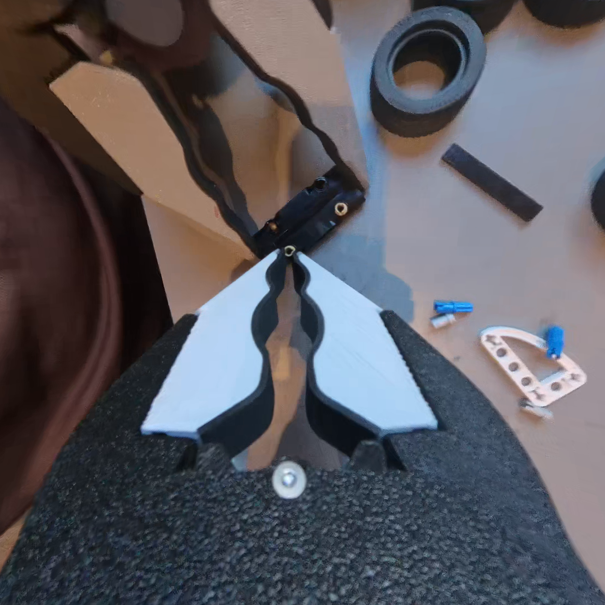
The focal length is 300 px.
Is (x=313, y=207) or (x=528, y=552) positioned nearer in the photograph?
(x=528, y=552)

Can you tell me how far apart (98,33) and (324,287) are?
0.11 meters

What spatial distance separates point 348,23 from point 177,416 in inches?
7.29

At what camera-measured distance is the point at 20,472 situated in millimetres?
191

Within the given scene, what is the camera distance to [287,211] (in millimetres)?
150

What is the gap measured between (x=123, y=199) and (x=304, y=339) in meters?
0.19

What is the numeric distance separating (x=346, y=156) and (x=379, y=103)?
31mm

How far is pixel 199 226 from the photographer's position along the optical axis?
129 mm

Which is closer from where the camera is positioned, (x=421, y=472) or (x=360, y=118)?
(x=421, y=472)

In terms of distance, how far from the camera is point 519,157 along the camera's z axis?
0.14 metres

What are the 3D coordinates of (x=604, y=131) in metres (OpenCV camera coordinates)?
(0.127, -0.072, 0.128)

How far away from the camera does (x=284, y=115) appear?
0.15 metres

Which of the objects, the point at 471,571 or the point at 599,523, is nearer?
the point at 471,571

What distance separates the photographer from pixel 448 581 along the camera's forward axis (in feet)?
0.14

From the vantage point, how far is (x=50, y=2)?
7.3 cm

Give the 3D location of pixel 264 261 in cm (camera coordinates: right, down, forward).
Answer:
(-1.6, -1.7, 12.2)

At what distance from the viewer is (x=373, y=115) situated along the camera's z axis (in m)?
0.14

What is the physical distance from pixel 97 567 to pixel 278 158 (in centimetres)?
16.0

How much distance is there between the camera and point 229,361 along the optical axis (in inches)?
3.14

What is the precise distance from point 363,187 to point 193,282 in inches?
4.16

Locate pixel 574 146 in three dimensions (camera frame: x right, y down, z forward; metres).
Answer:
(0.116, -0.068, 0.131)
